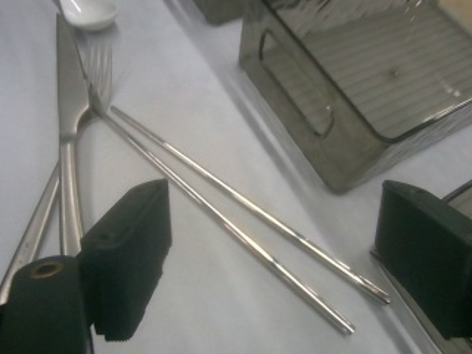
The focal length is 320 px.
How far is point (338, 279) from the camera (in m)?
0.211
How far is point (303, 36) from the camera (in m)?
0.303
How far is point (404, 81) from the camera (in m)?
0.296
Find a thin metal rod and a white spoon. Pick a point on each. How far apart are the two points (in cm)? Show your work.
Thin metal rod: pixel (313, 250), depth ≈ 21.7 cm
White spoon: pixel (84, 15), depth ≈ 28.7 cm
Difference across the image ≈ 27.4 cm
Depth difference = 28.7 − 21.7 = 7.0 cm
Total distance = √(difference across the image² + depth difference²) = √(27.4² + 7.0²) = 28.3 cm
